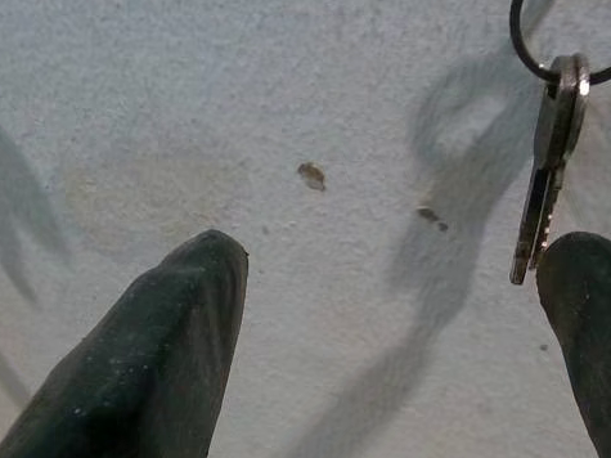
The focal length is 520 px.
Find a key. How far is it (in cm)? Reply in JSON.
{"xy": [562, 103], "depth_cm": 9.7}
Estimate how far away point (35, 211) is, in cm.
18.1
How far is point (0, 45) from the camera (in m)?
0.154
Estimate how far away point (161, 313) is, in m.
0.068
